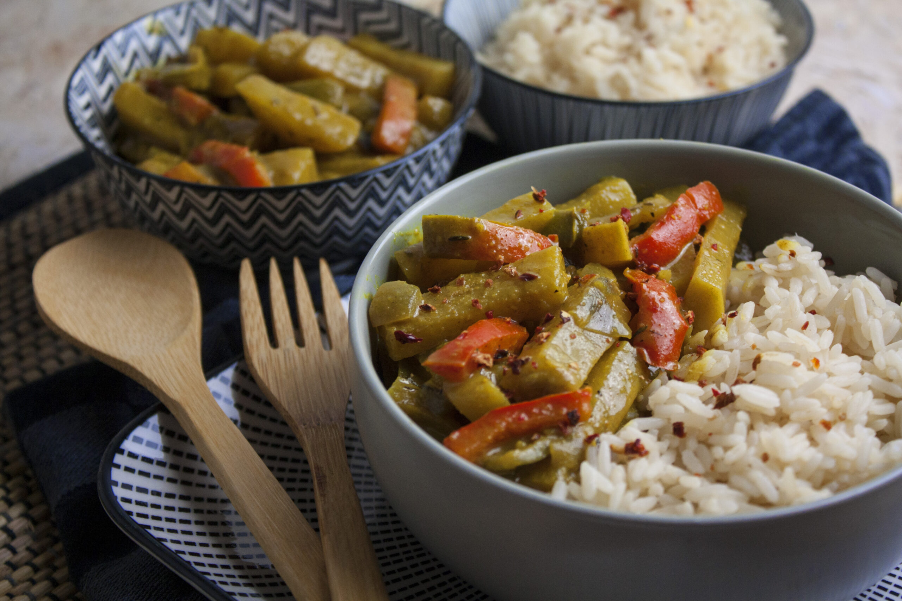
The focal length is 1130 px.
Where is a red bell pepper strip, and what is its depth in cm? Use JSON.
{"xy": [519, 421], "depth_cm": 28.3}
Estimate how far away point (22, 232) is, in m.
0.465
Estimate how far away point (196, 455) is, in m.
0.330
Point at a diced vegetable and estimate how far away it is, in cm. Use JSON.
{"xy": [480, 299], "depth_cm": 30.9}
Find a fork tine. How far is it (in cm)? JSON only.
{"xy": [333, 309], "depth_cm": 36.2}
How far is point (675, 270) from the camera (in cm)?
33.3
